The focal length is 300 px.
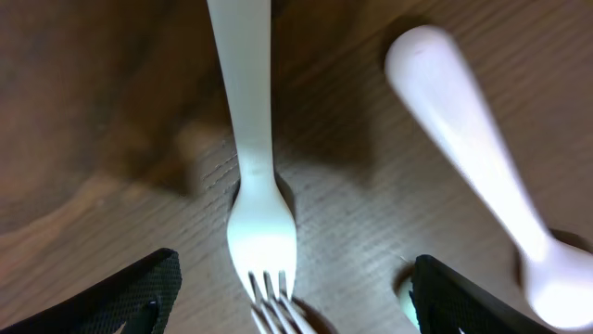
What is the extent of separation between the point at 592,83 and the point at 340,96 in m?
0.090

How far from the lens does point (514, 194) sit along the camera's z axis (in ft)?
0.387

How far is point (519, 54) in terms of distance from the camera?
10.2 cm

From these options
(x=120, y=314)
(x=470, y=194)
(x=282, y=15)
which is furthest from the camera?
(x=470, y=194)

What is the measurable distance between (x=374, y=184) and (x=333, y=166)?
0.018m

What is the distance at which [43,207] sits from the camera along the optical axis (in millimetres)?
116

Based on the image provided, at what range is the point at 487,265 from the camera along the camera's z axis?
0.426ft

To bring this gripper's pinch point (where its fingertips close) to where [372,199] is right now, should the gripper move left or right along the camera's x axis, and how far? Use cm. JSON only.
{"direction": "right", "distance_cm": 3.1}

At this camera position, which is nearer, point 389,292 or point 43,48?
point 43,48

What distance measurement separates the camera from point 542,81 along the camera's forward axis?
0.345ft

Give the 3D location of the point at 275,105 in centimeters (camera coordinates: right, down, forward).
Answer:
(-0.6, -2.1, 10.6)

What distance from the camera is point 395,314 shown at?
138 millimetres

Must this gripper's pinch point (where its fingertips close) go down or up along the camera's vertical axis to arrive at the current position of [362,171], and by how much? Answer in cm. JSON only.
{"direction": "up", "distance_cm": 3.3}

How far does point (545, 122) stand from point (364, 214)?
0.245 feet

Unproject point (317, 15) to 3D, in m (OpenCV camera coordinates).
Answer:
(0.008, -0.048, 0.097)

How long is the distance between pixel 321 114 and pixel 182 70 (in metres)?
0.050

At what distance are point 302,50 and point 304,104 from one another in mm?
18

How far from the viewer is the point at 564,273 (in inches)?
5.00

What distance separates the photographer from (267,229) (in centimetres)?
11.2

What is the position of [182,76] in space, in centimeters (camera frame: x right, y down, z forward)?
(-3.8, -3.0, 10.2)

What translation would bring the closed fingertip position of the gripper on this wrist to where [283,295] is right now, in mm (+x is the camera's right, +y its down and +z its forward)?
(-4, 22, 36)

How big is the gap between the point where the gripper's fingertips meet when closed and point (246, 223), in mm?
28

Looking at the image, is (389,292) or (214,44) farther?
(389,292)

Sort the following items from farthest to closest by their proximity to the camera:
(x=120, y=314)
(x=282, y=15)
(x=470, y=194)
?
1. (x=470, y=194)
2. (x=282, y=15)
3. (x=120, y=314)

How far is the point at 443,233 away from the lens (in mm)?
124

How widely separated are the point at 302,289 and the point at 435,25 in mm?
114

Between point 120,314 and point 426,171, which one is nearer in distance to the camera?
point 120,314
